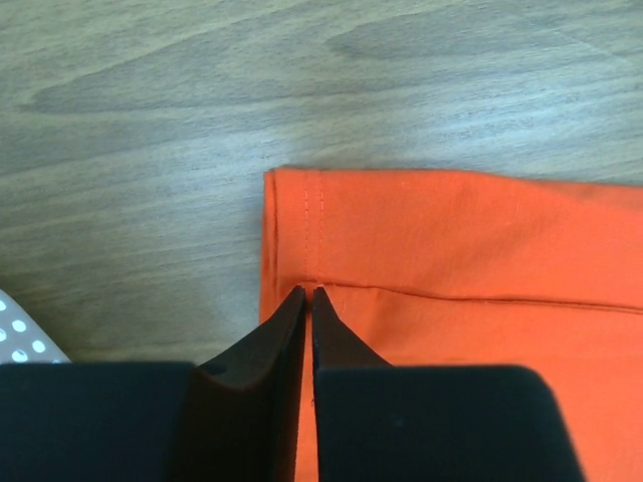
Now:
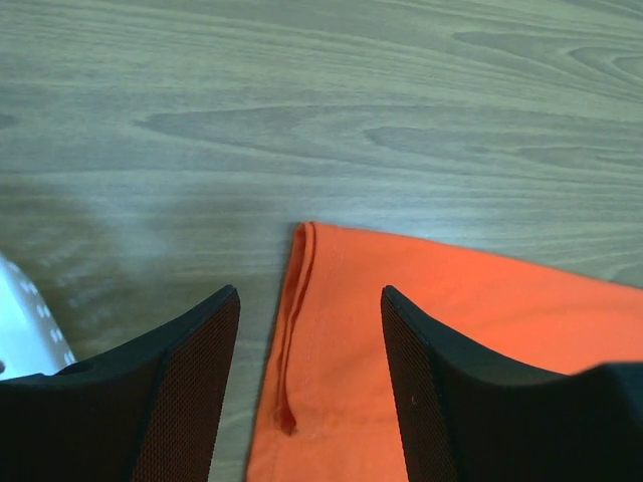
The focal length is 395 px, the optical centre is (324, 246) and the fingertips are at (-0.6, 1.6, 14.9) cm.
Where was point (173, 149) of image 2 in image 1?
[74, 131]
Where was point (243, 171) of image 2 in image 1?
[166, 142]
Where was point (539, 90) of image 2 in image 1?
out of view
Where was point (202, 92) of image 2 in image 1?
[86, 44]
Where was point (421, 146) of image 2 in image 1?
[430, 42]
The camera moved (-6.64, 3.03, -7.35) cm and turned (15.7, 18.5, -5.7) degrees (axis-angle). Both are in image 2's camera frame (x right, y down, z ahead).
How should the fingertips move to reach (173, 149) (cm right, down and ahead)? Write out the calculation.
In image 1: (74, 131)
Lens distortion: small
Corrected for the turn = (74, 131) rotated by (-15.7, -18.5, 5.7) degrees = (-122, 188)
Disparity in x = -122 - 173 = -295 px
Pixels from centre = -122 - 324 = -446 px
Depth = (focal length * move right - pixels from centre * move ahead) / disparity = (395 * (-6.64) - (-446) * (-7.35)) / (-295) = (-2622.8 - 3278.1) / (-295) = -5900.9 / (-295) = 20.0 cm
Right of the camera = (x - centre x) * depth / focal length = (173 - 324) * 20.0 / 395 = -7.6 cm
Down from the camera = (y - centre y) * depth / focal length = (149 - 246) * 20.0 / 395 = -4.9 cm
From the fingertips = (right, down, depth) - fingertips = (-7.6, -4.9, 20.0) - (-0.6, 1.6, 14.9) = (-7.0, -6.5, 5.1) cm
Between the fingers? no
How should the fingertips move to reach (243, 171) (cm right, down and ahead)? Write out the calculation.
In image 1: (166, 142)
Lens distortion: small
Corrected for the turn = (166, 142) rotated by (-15.7, -18.5, 5.7) degrees = (9, 219)
Disparity in x = 9 - 243 = -234 px
Pixels from centre = 9 - 324 = -315 px
Depth = (focal length * move right - pixels from centre * move ahead) / disparity = (395 * (-6.64) - (-315) * (-7.35)) / (-234) = (-2622.8 - 2315.25) / (-234) = -4938.05 / (-234) = 21.1 cm
Right of the camera = (x - centre x) * depth / focal length = (243 - 324) * 21.1 / 395 = -4.3 cm
Down from the camera = (y - centre y) * depth / focal length = (171 - 246) * 21.1 / 395 = -4.0 cm
From the fingertips = (right, down, depth) - fingertips = (-4.3, -4.0, 21.1) - (-0.6, 1.6, 14.9) = (-3.7, -5.6, 6.2) cm
Between the fingers? no
